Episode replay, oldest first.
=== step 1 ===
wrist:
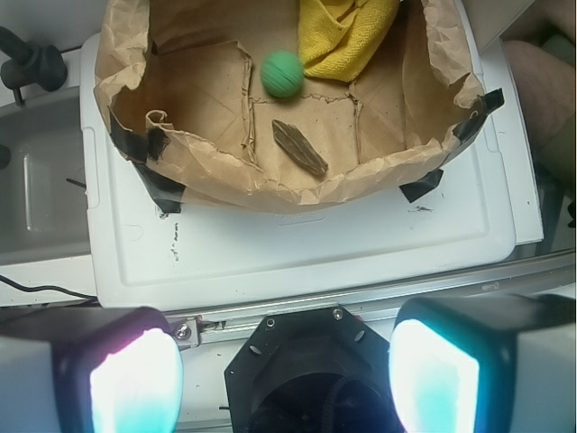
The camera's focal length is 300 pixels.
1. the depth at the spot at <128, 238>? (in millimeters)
289
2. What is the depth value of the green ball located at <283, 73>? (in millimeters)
273
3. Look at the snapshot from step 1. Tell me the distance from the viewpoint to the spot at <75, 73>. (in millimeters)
316
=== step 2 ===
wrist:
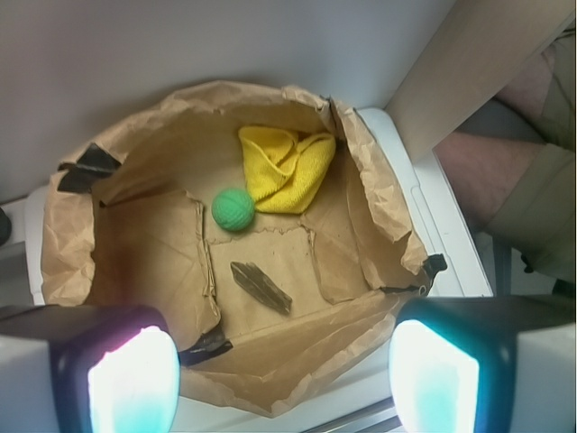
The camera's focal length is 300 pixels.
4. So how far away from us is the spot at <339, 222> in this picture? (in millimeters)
308
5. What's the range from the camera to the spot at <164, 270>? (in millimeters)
284
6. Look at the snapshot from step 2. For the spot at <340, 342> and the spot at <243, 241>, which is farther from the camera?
spot at <243, 241>
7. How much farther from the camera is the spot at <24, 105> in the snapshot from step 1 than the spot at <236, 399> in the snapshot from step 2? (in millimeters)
174
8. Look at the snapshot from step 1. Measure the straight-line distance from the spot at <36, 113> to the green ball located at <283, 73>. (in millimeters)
291
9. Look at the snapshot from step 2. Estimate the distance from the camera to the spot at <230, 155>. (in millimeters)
303
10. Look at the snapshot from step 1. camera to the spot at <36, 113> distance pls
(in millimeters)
323
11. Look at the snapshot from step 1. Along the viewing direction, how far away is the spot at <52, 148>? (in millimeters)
321
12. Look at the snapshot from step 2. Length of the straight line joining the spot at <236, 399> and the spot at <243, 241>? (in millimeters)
169
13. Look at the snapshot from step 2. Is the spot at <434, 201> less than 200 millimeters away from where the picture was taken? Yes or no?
No.
